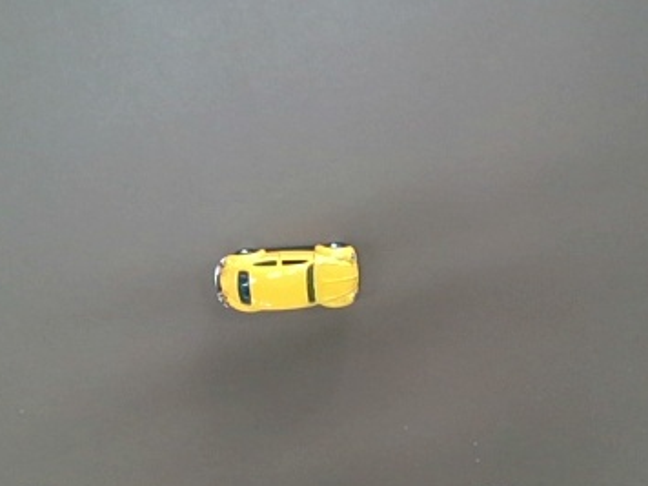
Input: Can you see the car? (Y/N)
Output: Y
Input: If you stretched a string from the spot at pixel (408, 465) straight to the spot at pixel (334, 213), how long would it be? No need to be exact. Reply in plain English.
Output: Straight-line distance, the spot at pixel (408, 465) to the spot at pixel (334, 213): 23cm.
